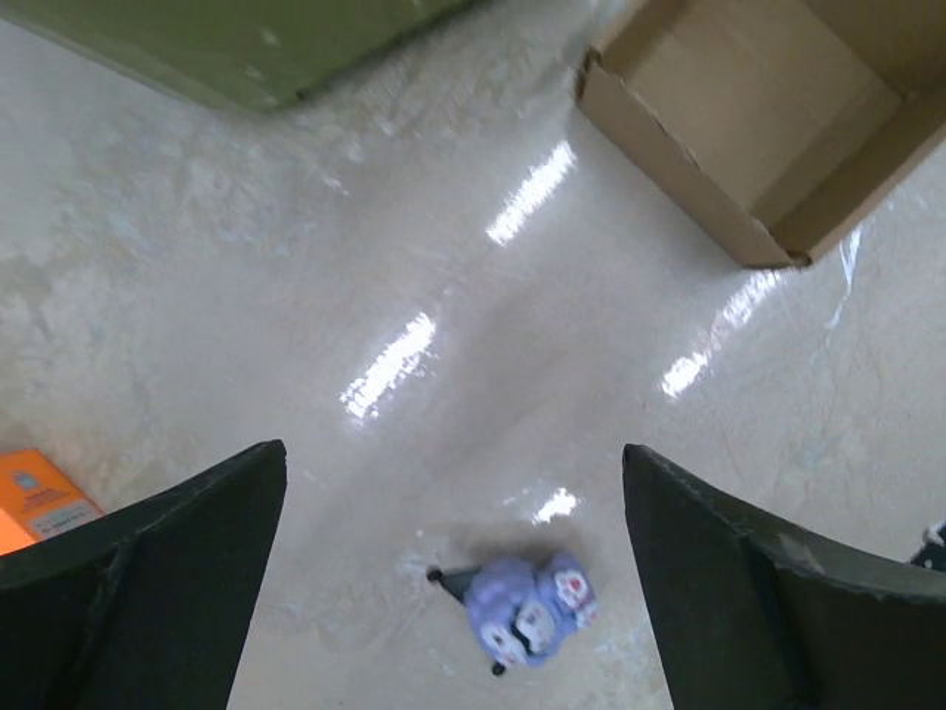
Estimate the distance from the fingertips to the box at column 776, row 114. (Unit: cm) No need to be exact.
Answer: 22 centimeters.
